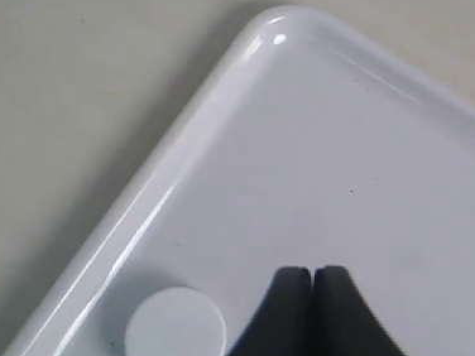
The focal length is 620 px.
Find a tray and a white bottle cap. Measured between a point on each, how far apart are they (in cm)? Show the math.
Tray: at (317, 153), depth ~ 29.1 cm
White bottle cap: at (177, 328), depth ~ 25.0 cm
Offset in the image plane ~ 9.0 cm
Depth offset = 29.1 - 25.0 = 4.1 cm
Total distance = sqrt(offset in the image plane**2 + depth offset**2) = sqrt(9.0**2 + 4.1**2) = 9.9 cm
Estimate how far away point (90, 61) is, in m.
0.28
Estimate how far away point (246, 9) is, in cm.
30.9
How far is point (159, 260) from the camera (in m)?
0.26
